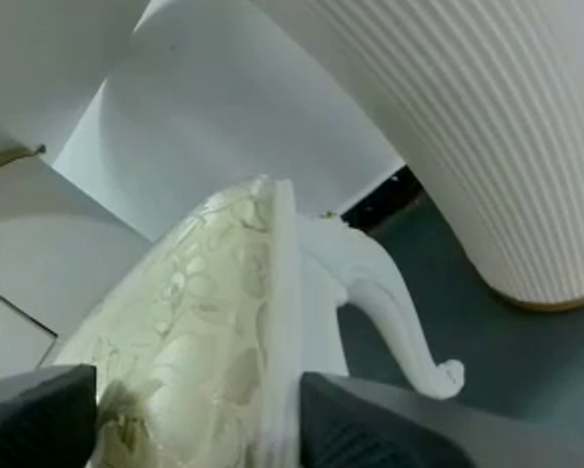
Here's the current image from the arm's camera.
I need the actual distance from the point at (5, 238) to the point at (77, 298), not the on-screen one. Use a full sentence.
The vector from the point at (5, 238) to the point at (77, 298) has a length of 13.4 cm.
Order the point at (15, 37) and the point at (77, 298) by distance to the camera: which is closest? Use a full sentence.
Comparing the point at (15, 37) and the point at (77, 298), the smaller distance from the camera belongs to the point at (15, 37).
What's the depth to the point at (149, 83)? Use a full sentence.
Seen from the camera, the point at (149, 83) lies at a depth of 56.6 cm.
How far does the point at (5, 238) lie from the point of view of this shot? Use a full sentence.
From where the picture was taken, the point at (5, 238) is about 28.6 cm away.
